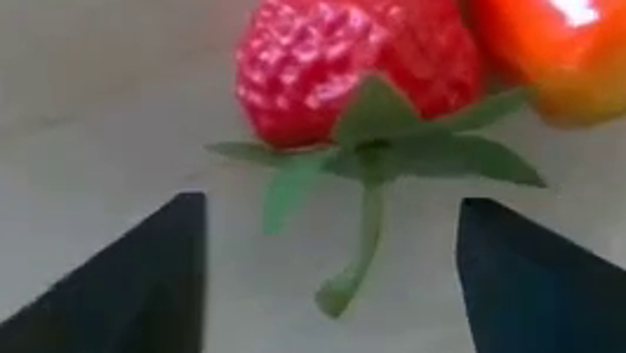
straight-line distance the red strawberry at (344, 29) to the orange-red pear at (596, 1): 3.2cm
the spot at (38, 52) to the spot at (238, 212) dist: 4.0cm
the orange-red pear at (596, 1) z distance from camera: 9.3cm
Euclidean distance the spot at (85, 8) to the spot at (100, 116): 1.6cm
the spot at (100, 116) depth from viewpoint: 11.2cm
